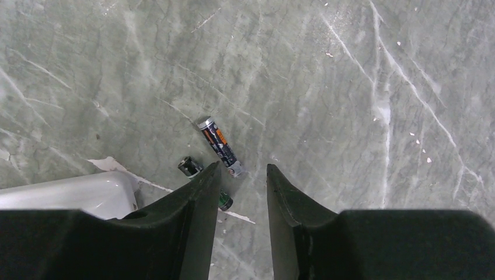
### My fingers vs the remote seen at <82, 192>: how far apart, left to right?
left by 9.0 cm

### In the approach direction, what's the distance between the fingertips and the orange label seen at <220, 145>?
about 1.4 cm

